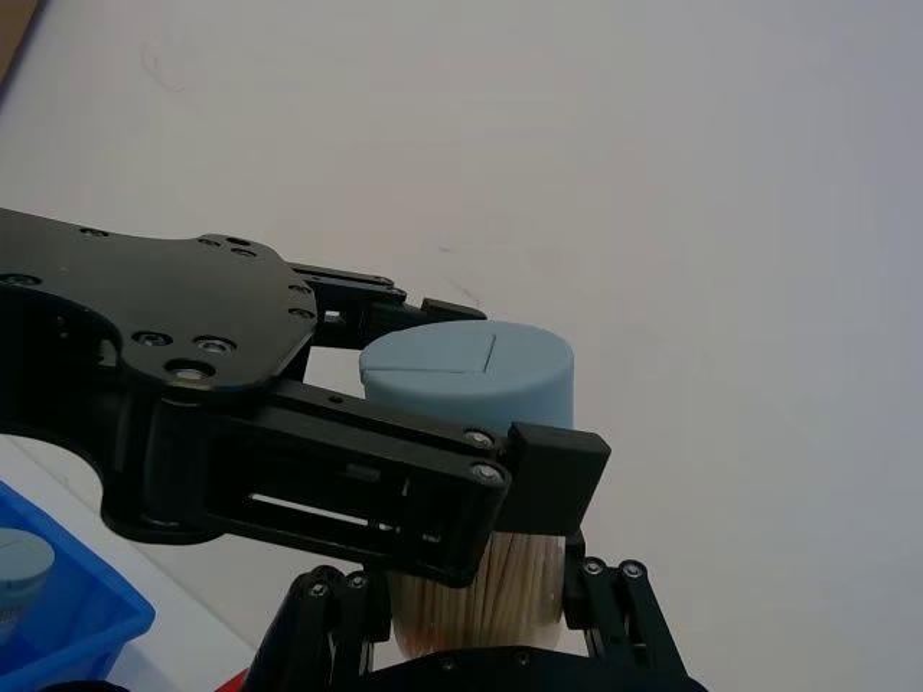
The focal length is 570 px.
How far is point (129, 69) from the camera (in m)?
0.568
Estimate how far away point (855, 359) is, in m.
0.366
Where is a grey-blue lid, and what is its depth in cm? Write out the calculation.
Location: (482, 374)
Edge pixels: (361, 365), (572, 384)
Size in pixels = √((572 − 361)² + (384 − 365)²) = 212 px
Actual size ≈ 4.1 cm
Distance = focal length × actual size / size in pixels = 570 × 4.1 / 212 = 11.0 cm
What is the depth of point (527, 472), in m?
0.094
